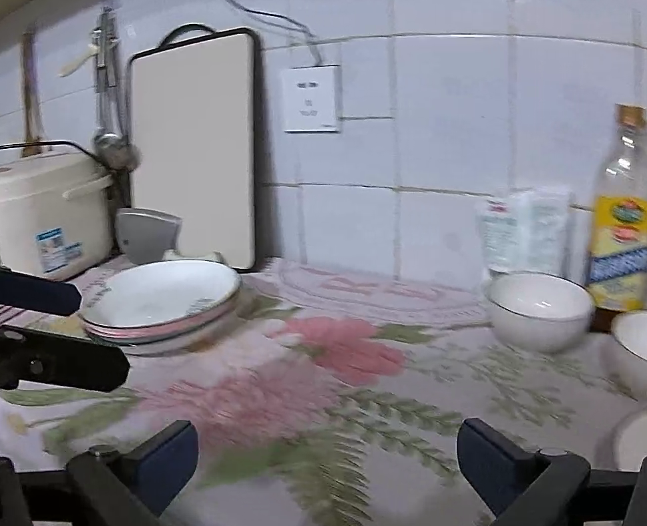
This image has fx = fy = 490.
Q1. Identify whichever of point 193,102 and point 19,107 lies farther from the camera. Answer in a sentence.
A1. Ranking point 193,102 and point 19,107 by depth, the farther comes out as point 19,107.

Q2. Depth-wise, which is further back, point 129,171 or point 451,338? Answer in a sentence.
A2. Between point 451,338 and point 129,171, the one that lies farther from the camera is point 129,171.

Q3. Please tell me the depth of point 547,432 as seen from the camera. Answer in a sentence.
A3. In this image, the depth of point 547,432 is roughly 37.1 cm.

Q4. Please identify which of point 516,515 and point 349,23 is nearest the camera. Answer in a sentence.
A4. Point 516,515 and point 349,23 differ in depth, and the closer of them is point 516,515.

